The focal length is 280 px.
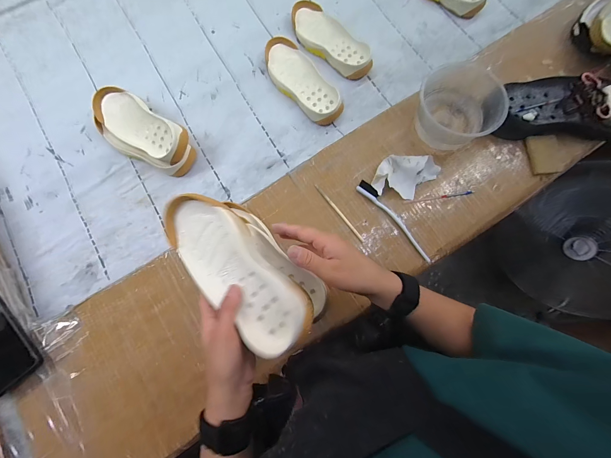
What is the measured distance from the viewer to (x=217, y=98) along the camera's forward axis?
0.563 metres

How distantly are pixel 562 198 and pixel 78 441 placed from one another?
1.328m

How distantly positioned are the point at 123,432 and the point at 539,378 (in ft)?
1.633

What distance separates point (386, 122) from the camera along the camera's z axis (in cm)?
51.9

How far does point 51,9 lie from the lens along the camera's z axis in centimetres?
60.9

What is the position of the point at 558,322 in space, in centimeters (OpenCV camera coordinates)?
(94.9, 35.0, 104.5)

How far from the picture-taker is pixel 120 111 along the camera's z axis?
515mm

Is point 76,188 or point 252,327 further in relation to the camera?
point 76,188

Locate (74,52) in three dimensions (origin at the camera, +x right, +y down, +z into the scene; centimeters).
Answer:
(-48.6, -37.1, 58.7)

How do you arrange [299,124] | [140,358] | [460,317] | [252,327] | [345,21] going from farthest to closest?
[345,21] → [299,124] → [140,358] → [460,317] → [252,327]

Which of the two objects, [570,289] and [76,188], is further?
[570,289]

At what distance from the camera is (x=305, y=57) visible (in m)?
0.573

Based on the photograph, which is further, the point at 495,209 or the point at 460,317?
the point at 495,209

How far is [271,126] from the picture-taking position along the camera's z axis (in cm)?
54.5

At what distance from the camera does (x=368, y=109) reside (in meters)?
0.556

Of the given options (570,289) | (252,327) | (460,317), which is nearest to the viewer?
(252,327)

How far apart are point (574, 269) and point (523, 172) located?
665mm

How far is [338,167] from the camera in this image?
0.494 meters

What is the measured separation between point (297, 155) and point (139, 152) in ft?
0.955

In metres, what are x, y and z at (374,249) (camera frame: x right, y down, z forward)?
(0.113, 0.033, 0.458)

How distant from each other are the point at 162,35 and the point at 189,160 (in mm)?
307

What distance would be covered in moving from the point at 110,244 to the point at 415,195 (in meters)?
0.543

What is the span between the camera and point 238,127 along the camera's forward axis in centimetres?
54.7
